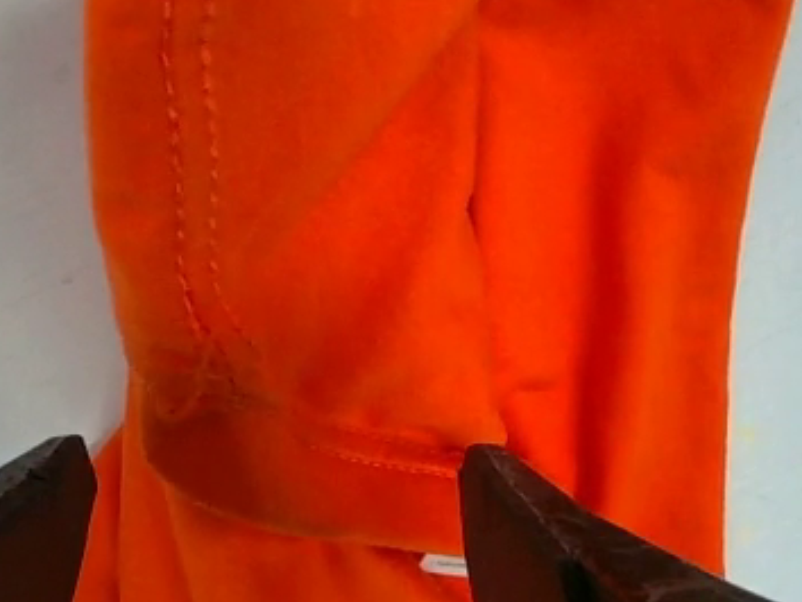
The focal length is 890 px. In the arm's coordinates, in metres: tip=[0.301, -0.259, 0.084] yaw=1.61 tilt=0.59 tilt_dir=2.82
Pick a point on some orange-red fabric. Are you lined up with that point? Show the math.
Orange-red fabric: at (433, 71)
Spot straight below the gripper: (242, 399)
Gap right in the picture ≈ 0.040 m
Gap up in the picture ≈ 0.061 m
Picture right, in the arm's axes = (cos(yaw), sin(yaw)) = (cos(1.61), sin(1.61)) = (-0.039, 0.999)
Picture up, in the arm's axes = (-sin(yaw), cos(yaw)) = (-0.999, -0.039)
Move = gap right × picture right + gap up × picture up = 0.040 × (-0.039, 0.999) + 0.061 × (-0.999, -0.039) = (-0.062, 0.038) m
New position = tip + move = (0.301, -0.259) + (-0.062, 0.038) = (0.239, -0.221) m
Distance to move = √((-0.062)² + 0.038²) = 0.073 m
Lined up (within 0.02 m)? 0.073 ≥ 0.02, so no
